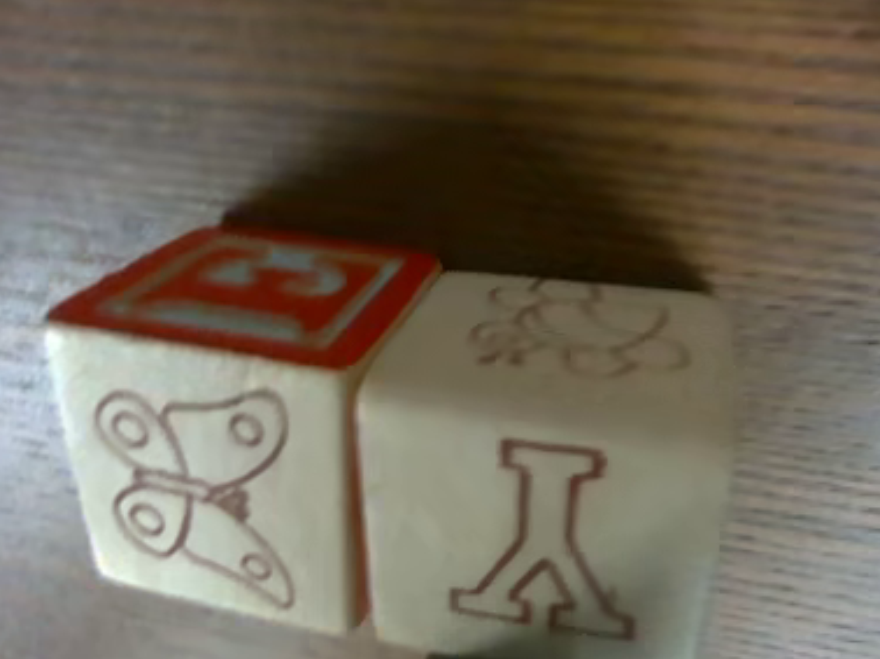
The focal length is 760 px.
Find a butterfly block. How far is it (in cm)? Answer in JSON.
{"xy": [208, 350], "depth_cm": 6.3}
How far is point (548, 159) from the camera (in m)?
0.081
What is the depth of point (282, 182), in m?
0.088
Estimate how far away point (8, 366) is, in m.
0.111
